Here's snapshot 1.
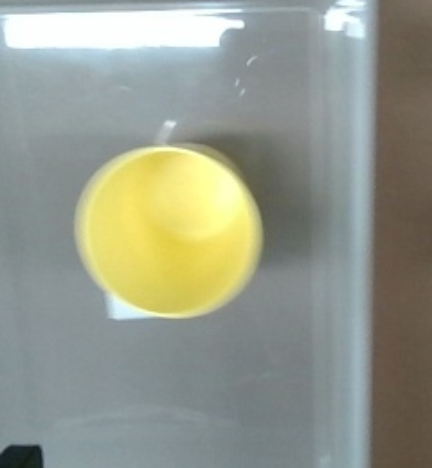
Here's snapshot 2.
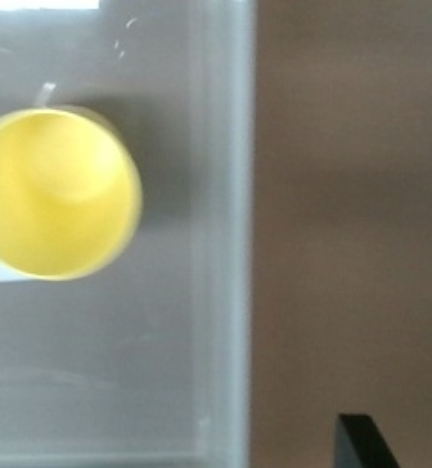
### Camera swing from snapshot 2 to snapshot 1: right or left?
left

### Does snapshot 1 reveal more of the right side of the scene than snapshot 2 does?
no

